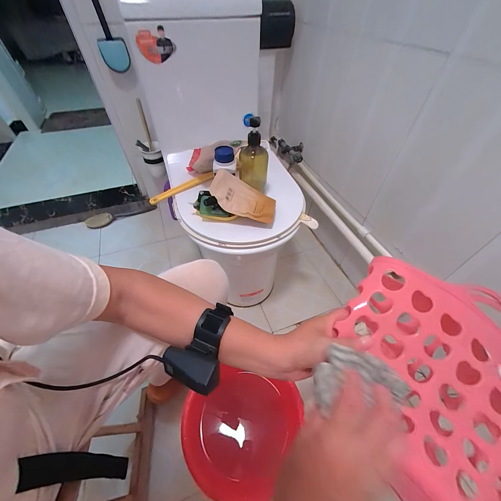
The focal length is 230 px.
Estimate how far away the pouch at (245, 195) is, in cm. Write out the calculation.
Opposite edges: (211, 183), (274, 217)
Real size parallel to the image plane ~ 18.1 cm
Size in the image = sqrt((274 - 211)**2 + (217 - 183)**2) = 72 px
Depth = focal length * real size / size in the image = 230 * 18.1 / 72 = 57.8 cm
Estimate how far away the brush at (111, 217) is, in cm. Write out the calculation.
Opposite edges: (86, 226), (151, 204)
Real size parallel to the image plane ~ 35.1 cm
Size in the image = sqrt((151 - 86)**2 + (226 - 204)**2) = 69 px
Depth = focal length * real size / size in the image = 230 * 35.1 / 69 = 117.0 cm
